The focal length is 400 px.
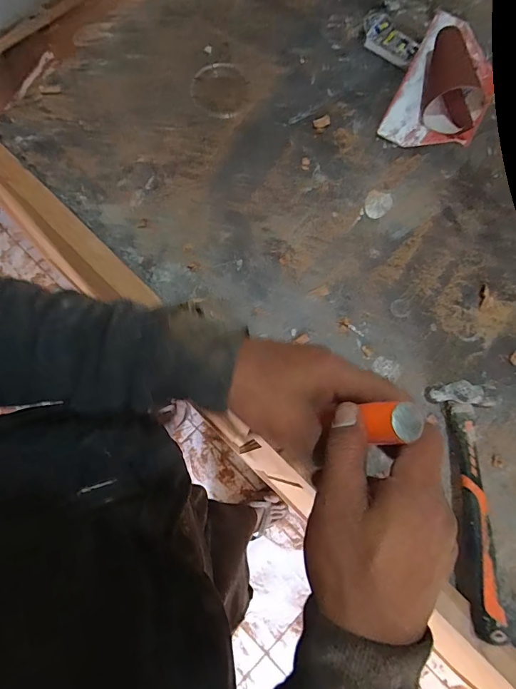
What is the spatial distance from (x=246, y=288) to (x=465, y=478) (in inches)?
14.68

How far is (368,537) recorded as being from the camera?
19.5 cm

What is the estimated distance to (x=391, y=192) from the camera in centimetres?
59.7

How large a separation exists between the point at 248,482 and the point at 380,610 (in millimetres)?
1151

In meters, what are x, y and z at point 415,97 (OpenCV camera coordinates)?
(0.243, -0.380, 0.610)

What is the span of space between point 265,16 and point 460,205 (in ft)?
1.490

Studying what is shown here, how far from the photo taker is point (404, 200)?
59.3 centimetres

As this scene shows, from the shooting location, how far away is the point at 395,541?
19.3 centimetres

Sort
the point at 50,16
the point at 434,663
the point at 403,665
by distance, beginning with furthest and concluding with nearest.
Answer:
the point at 50,16, the point at 434,663, the point at 403,665

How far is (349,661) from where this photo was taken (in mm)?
178

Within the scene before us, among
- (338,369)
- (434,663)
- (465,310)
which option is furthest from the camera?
(434,663)

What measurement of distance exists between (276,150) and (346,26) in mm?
265

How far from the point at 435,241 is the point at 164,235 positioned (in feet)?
1.305

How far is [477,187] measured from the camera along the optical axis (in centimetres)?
59.8

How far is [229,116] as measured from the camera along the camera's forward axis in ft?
2.047

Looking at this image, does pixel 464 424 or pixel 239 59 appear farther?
pixel 239 59

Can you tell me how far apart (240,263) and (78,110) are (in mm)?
368

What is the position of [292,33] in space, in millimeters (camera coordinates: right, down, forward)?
(58, -518, 662)

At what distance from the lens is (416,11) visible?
0.663m

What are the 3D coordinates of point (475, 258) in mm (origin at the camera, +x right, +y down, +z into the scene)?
(316, -125, 578)

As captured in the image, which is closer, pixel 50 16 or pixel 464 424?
pixel 464 424

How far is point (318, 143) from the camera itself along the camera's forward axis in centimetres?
61.3

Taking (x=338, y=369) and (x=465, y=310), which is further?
(x=465, y=310)
